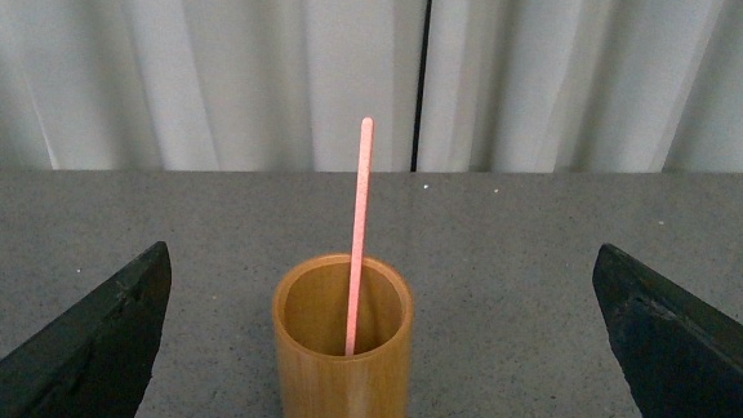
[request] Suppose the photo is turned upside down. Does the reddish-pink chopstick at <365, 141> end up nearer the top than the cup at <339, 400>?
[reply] no
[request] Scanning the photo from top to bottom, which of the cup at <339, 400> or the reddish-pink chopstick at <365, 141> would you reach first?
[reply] the reddish-pink chopstick
